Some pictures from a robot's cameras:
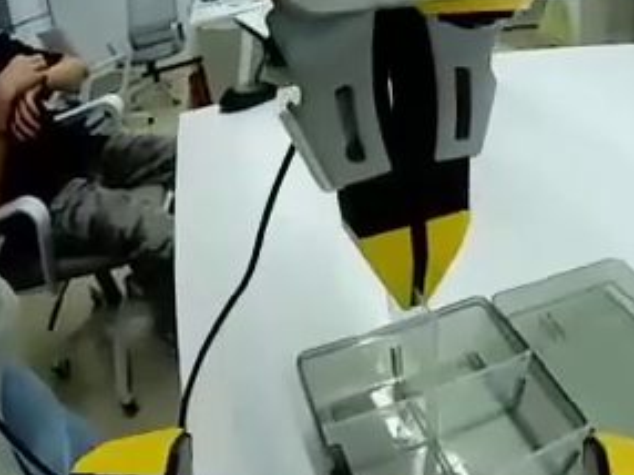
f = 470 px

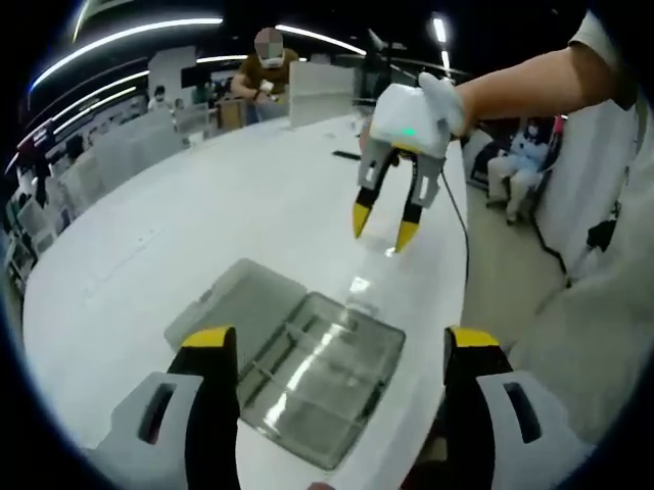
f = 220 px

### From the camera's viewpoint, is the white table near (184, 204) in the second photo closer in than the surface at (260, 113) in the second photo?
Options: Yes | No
Yes

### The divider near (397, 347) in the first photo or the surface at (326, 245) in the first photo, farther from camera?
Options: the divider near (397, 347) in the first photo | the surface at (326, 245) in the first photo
the surface at (326, 245) in the first photo

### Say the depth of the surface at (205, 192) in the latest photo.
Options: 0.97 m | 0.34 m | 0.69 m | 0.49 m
0.49 m

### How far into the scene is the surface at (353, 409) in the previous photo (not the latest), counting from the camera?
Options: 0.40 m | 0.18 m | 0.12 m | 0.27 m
0.27 m

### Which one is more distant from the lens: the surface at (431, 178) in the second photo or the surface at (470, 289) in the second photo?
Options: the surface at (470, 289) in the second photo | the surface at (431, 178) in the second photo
the surface at (470, 289) in the second photo

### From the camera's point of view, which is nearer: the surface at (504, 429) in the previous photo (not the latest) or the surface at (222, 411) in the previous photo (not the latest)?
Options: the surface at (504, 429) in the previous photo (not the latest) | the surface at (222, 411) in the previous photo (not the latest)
the surface at (504, 429) in the previous photo (not the latest)

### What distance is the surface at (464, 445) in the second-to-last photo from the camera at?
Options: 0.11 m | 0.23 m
0.23 m

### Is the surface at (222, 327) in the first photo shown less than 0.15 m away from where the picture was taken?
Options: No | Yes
No

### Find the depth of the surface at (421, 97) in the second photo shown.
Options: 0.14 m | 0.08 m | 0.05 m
0.14 m

